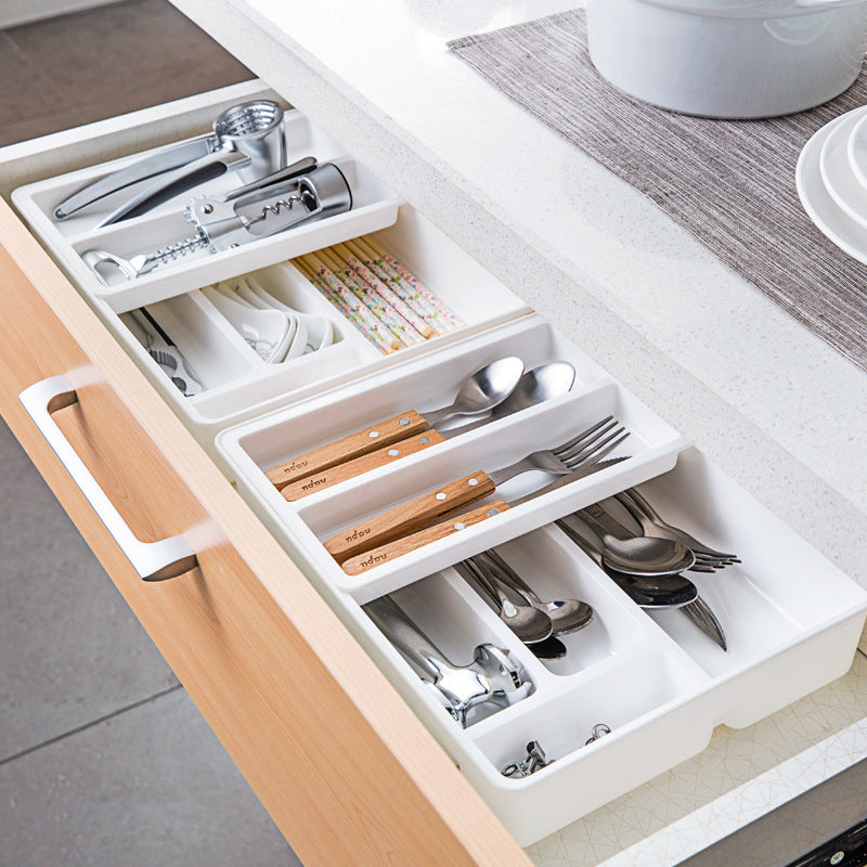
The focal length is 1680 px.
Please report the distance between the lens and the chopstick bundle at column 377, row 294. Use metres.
1.244 metres

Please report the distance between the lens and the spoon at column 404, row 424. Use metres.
1.084 metres

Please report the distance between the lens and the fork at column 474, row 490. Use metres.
1.033 metres

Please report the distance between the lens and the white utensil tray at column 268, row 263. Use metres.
1.193 metres

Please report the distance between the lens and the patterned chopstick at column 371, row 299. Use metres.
1.237 metres

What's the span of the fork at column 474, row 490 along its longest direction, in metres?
0.198 metres

